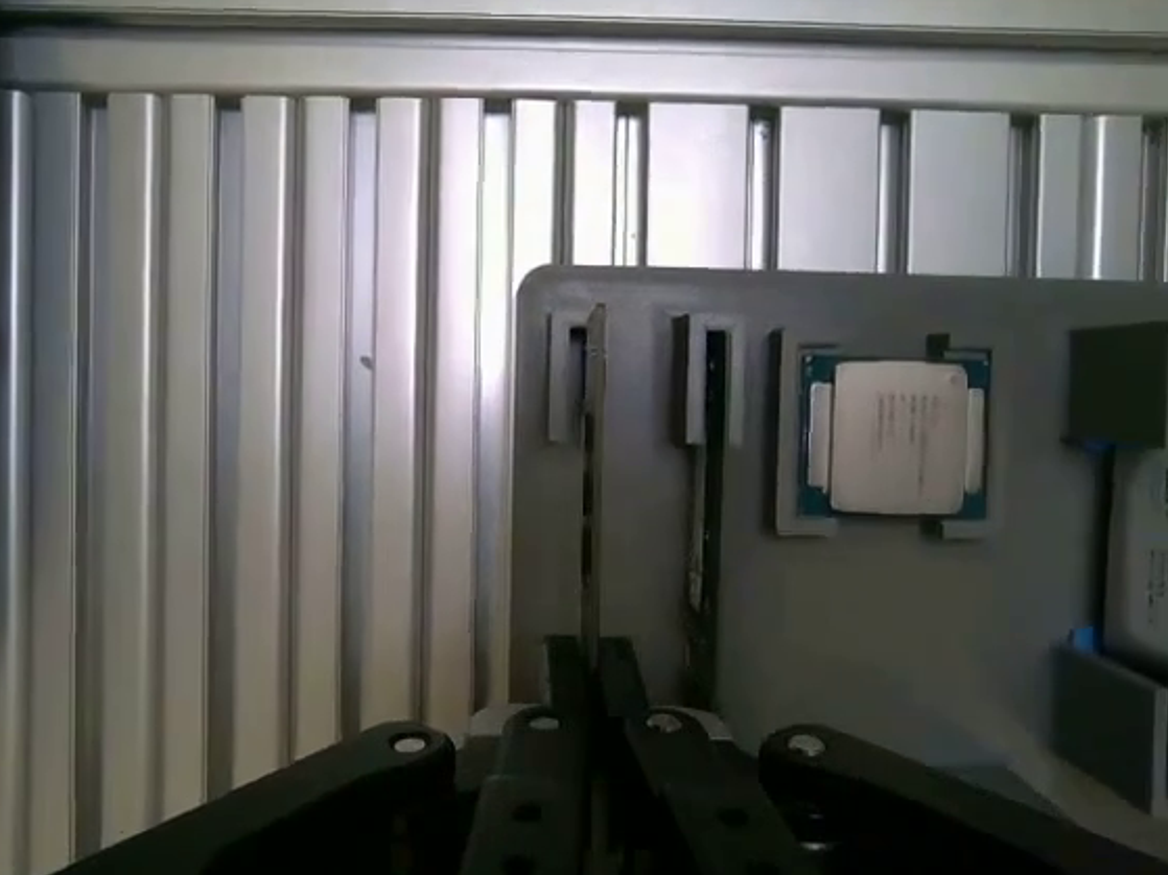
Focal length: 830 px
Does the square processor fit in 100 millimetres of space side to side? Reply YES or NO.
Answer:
YES
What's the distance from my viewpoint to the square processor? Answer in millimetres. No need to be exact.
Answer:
Somewhere near 223 millimetres.
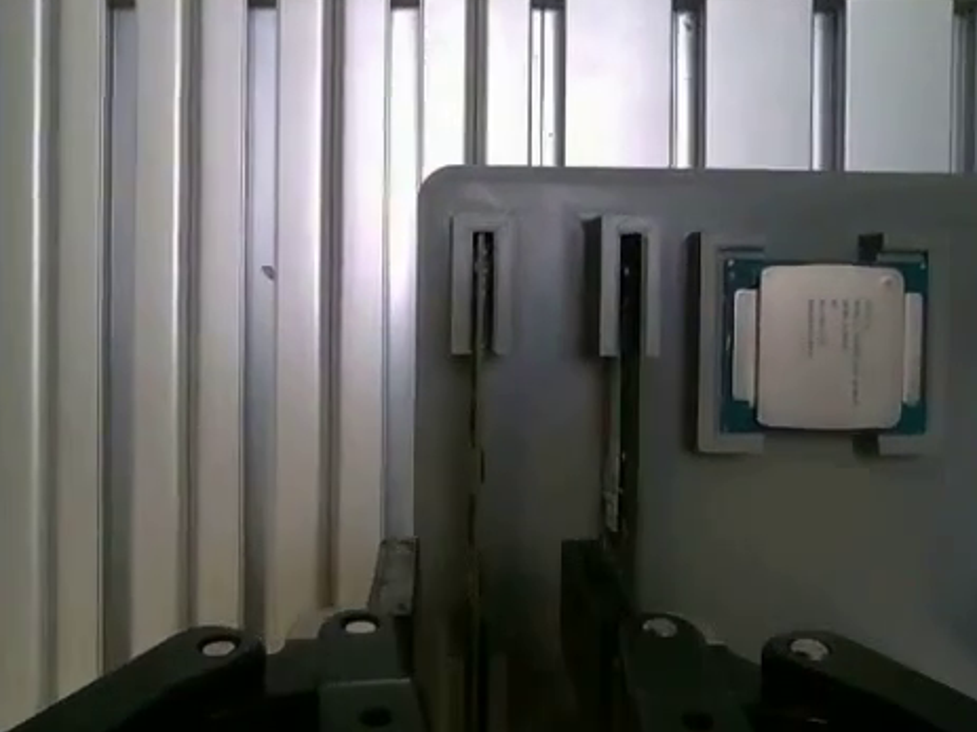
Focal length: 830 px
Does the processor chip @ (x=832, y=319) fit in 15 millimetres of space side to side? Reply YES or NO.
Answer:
NO
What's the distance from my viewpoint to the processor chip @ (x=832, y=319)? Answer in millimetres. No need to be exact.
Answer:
Somewhere near 211 millimetres.
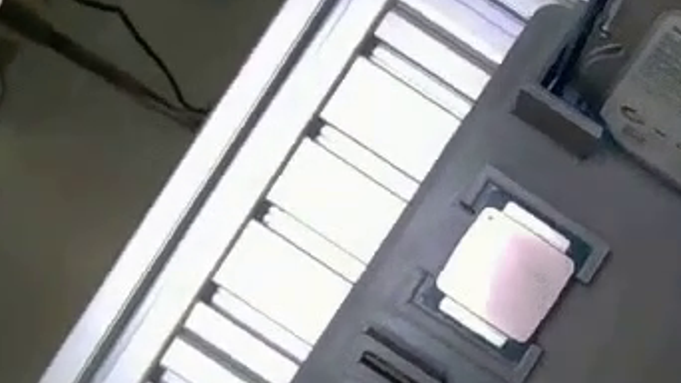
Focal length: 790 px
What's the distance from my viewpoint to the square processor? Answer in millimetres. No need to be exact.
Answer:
Somewhere near 295 millimetres.
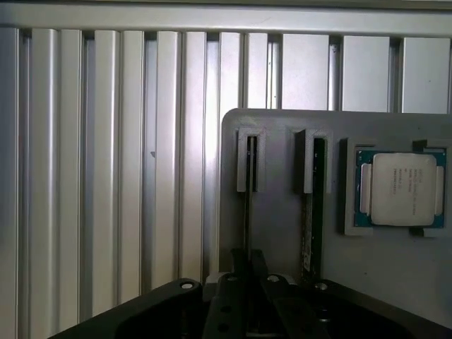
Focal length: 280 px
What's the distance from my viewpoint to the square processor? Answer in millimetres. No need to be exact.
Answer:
Somewhere near 158 millimetres.
